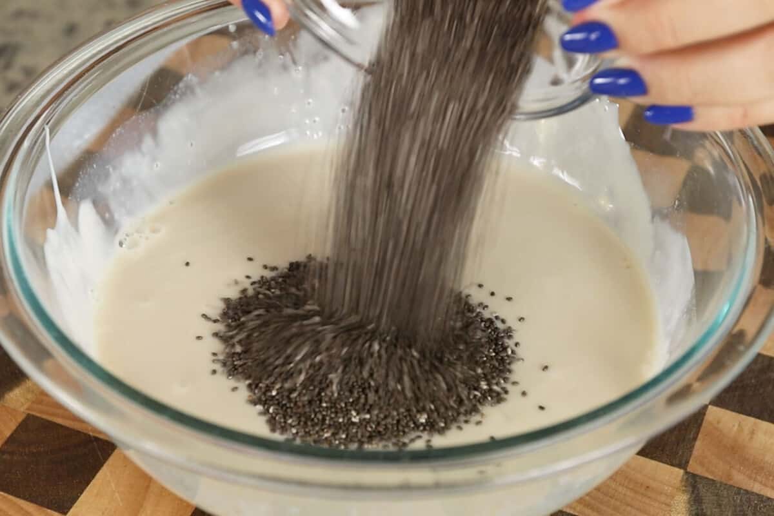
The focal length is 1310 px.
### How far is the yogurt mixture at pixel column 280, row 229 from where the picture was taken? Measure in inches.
17.7 inches

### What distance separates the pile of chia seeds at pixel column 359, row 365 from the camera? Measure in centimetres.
37.6 centimetres

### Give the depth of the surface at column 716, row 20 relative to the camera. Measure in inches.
11.7 inches

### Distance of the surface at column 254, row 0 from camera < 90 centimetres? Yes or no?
yes

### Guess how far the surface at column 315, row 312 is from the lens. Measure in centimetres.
40.2 centimetres

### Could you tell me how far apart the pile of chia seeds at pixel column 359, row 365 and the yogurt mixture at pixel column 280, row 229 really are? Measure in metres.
0.088 metres

